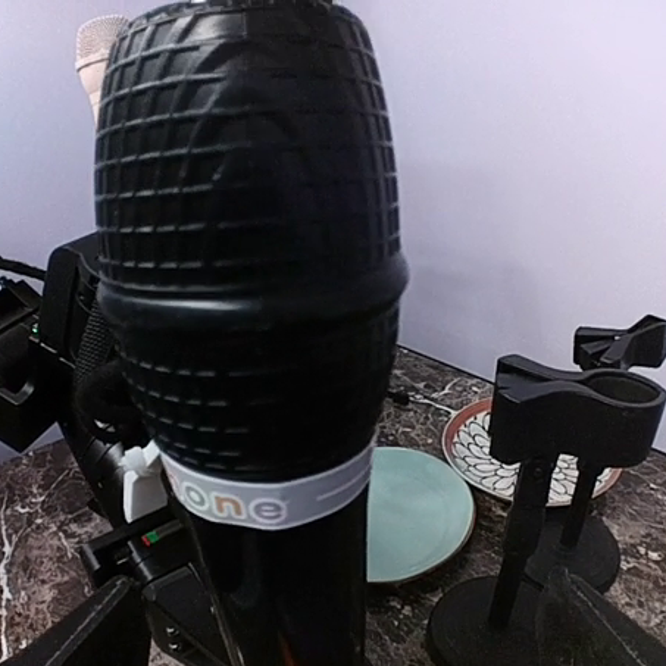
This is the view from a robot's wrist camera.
Prompt: If you guide a person facing the camera toward the microphone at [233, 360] by clock directions, with 12 straight ahead, is it closer to 3 o'clock or 9 o'clock?
Response: 3 o'clock

Prompt: Would lifting the microphone straight up in the picture leave it on the left side of the image?
Response: yes

